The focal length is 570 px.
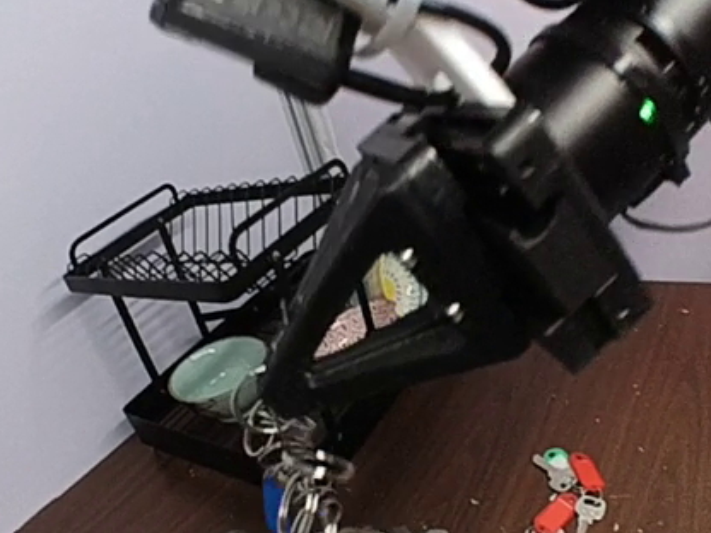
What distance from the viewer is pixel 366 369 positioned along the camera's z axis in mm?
167

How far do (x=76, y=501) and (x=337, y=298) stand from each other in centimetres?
60.7

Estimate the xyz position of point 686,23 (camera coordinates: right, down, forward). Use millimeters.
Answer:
(94, -68, 135)

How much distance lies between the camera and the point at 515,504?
45.2 centimetres

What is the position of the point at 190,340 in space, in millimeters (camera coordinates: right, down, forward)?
(-228, 104, 773)

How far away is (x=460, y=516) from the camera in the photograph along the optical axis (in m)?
0.46

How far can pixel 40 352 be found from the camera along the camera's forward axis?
1.978 feet

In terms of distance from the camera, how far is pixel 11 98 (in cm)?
56.5

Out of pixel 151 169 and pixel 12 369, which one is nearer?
pixel 12 369

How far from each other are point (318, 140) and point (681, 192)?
0.58 metres

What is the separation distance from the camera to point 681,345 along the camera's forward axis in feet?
1.84

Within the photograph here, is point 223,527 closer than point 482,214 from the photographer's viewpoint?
No

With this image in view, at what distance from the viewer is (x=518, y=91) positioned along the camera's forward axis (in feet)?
0.49

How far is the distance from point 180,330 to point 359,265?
65.5cm

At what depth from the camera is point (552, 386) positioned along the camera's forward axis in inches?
22.57

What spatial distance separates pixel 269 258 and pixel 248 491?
265 mm

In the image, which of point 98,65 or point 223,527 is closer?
point 223,527

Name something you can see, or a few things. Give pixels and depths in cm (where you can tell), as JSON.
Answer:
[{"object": "green bowl", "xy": [217, 376], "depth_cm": 64.1}, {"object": "rings", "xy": [308, 491]}]
